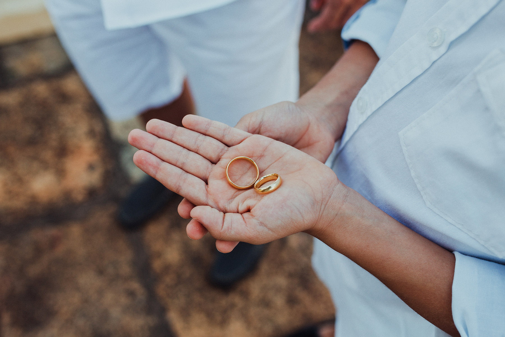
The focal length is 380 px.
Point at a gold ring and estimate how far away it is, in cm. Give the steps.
Position in the image: (248, 160)
Edge pixels: (238, 188), (247, 156)
Size in pixels = √((247 - 238)² + (188 - 156)²) = 33 px
Real size ≈ 2.1 cm
Depth = focal length × real size / size in pixels = 380 × 2.1 / 33 = 24.2 cm
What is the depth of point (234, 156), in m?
0.24
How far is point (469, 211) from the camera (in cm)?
18.5
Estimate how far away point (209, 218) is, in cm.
20.9
